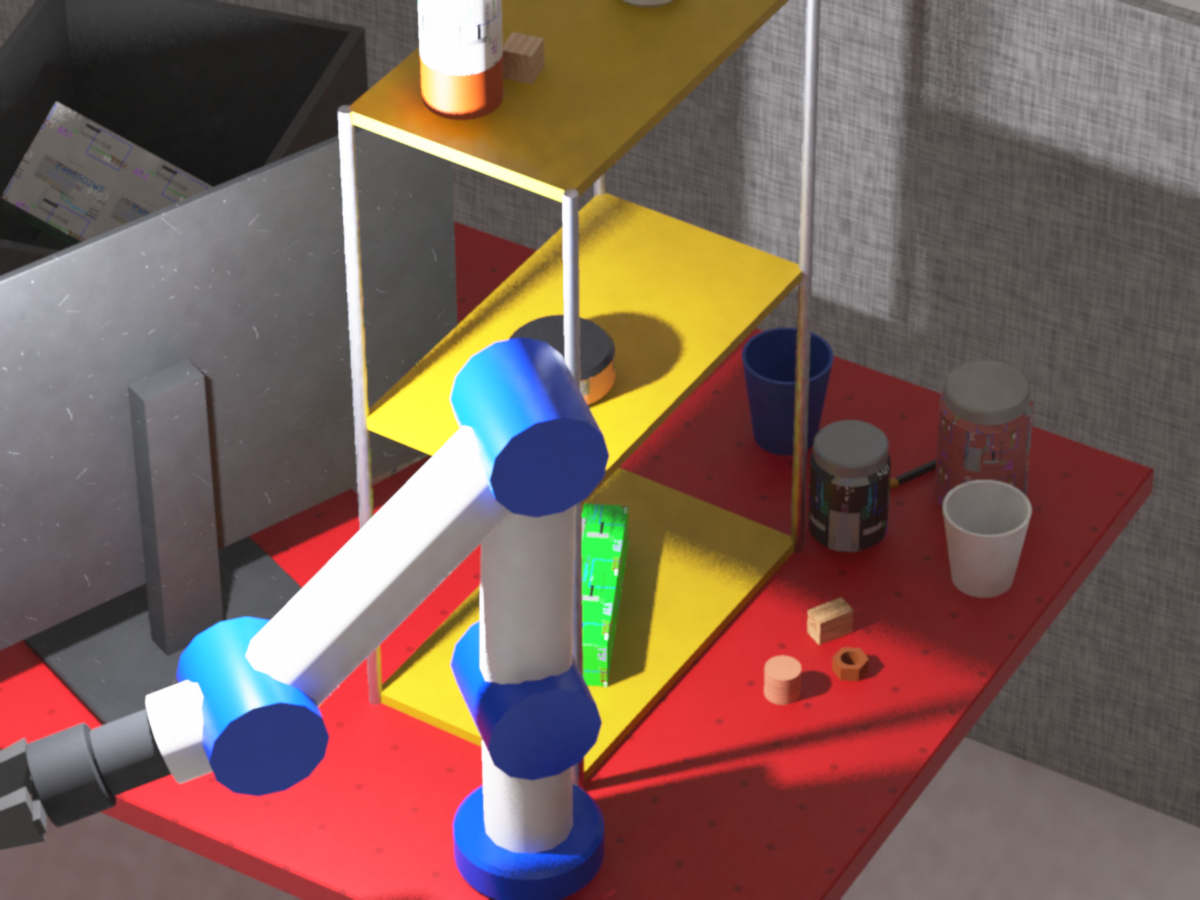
the cup at column 778, row 386 z distance from camera: 380 cm
the cube at column 523, row 57 to pixel column 120, row 551 straight line: 60 cm
depth reading for the cube at column 523, row 57: 326 cm
the jar at column 849, row 486 distance from lens: 371 cm
the nut at column 850, row 658 camera depth: 365 cm
